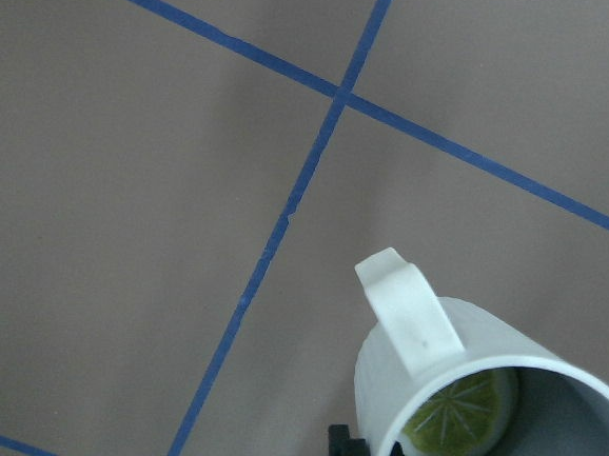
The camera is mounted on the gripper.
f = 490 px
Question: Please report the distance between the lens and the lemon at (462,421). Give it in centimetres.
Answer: approx. 20.6 centimetres

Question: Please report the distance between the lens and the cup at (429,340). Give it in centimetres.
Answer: approx. 14.9 centimetres

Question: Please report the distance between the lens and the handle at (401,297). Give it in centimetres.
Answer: approx. 15.7 centimetres

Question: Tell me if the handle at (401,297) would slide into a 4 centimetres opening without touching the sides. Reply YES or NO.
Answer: YES

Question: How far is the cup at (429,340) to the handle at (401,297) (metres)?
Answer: approx. 0.016 metres

